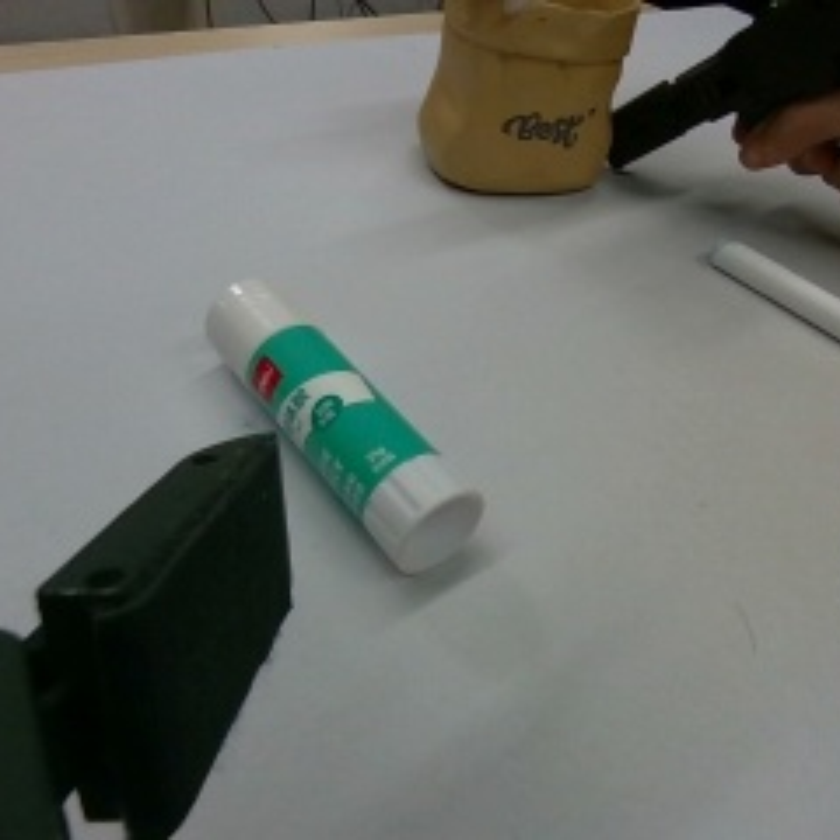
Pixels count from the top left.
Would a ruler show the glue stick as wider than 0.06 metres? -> no
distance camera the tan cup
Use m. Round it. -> around 0.29 metres
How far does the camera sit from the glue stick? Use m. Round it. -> around 0.18 metres
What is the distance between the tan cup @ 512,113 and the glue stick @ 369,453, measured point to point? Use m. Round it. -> around 0.17 metres
